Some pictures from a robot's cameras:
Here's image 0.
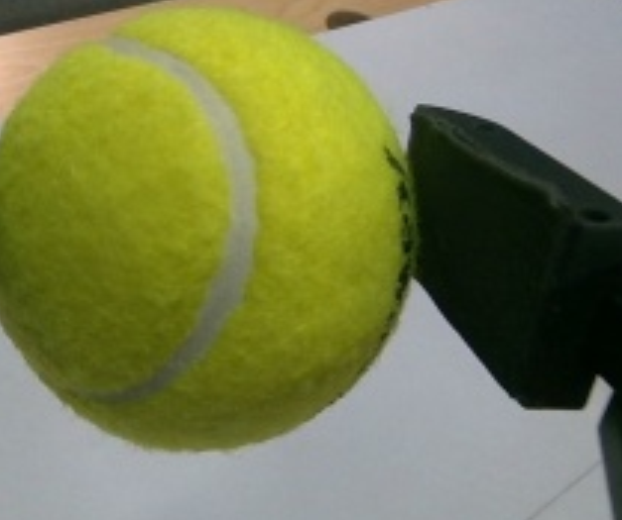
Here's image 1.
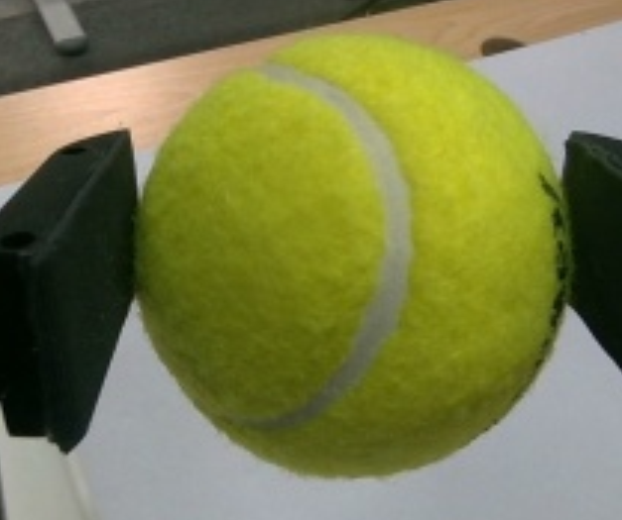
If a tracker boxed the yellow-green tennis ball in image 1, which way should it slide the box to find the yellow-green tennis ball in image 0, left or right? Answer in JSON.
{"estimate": "left"}
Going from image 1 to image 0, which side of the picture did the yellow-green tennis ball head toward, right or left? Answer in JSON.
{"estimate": "left"}
